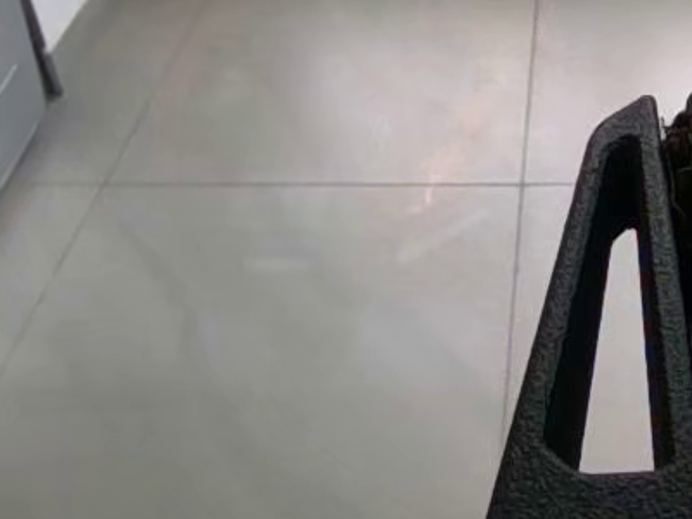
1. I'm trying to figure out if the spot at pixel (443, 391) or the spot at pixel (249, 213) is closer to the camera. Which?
The spot at pixel (443, 391)
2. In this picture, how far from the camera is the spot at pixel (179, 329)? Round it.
1.3m
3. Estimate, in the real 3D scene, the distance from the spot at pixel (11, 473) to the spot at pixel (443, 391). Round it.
0.4m
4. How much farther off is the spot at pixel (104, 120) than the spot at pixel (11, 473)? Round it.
0.3m
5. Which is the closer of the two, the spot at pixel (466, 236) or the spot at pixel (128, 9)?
The spot at pixel (466, 236)
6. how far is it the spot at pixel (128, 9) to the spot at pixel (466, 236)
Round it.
0.7m
